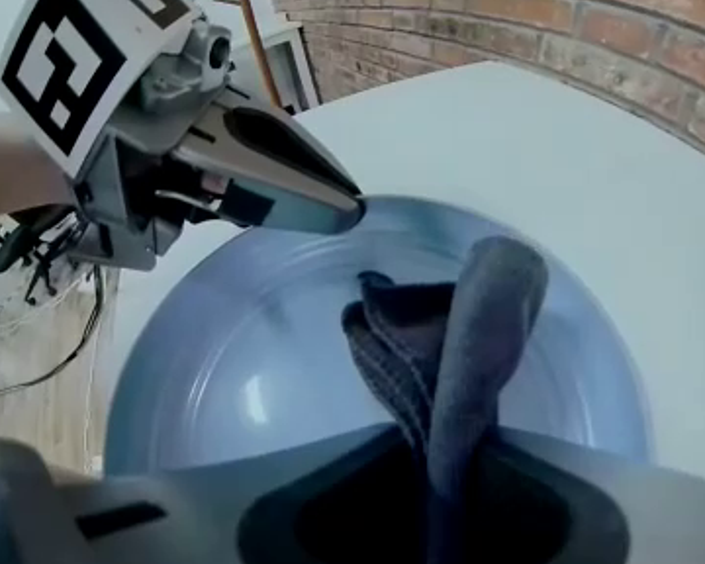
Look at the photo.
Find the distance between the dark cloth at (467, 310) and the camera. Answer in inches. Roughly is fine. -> 4
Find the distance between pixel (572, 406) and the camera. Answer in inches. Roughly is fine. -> 4
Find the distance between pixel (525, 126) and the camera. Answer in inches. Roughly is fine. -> 10
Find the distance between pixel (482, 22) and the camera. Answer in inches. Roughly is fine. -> 15
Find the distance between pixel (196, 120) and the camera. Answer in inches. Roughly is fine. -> 5
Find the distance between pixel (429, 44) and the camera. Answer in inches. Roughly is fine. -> 22
